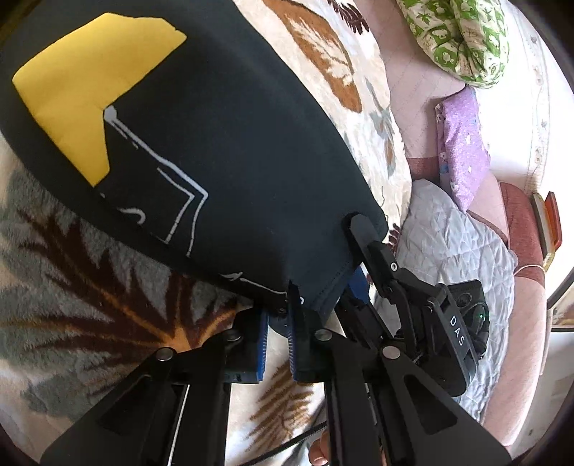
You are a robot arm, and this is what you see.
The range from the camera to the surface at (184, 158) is 3 in.
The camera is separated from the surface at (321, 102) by 6 in.
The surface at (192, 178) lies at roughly 3 in from the camera.
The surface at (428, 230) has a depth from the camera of 14 in.
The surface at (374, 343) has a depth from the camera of 6 in.
